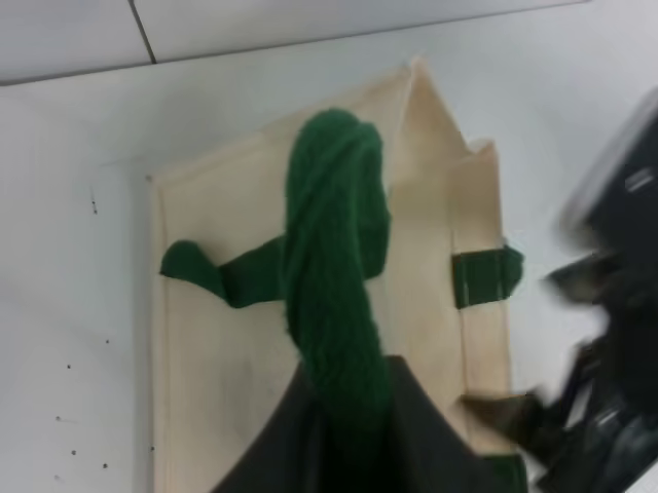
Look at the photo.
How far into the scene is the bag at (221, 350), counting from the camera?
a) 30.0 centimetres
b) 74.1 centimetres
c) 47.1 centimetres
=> c
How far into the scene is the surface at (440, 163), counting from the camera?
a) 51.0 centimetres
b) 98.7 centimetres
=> a
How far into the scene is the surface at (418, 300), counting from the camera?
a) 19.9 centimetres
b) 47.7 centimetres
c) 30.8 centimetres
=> b
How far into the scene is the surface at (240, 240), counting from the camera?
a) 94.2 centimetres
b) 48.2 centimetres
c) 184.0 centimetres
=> b
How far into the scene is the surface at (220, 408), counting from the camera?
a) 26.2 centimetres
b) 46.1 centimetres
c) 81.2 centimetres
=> b
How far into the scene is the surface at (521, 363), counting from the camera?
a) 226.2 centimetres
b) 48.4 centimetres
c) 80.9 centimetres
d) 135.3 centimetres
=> b
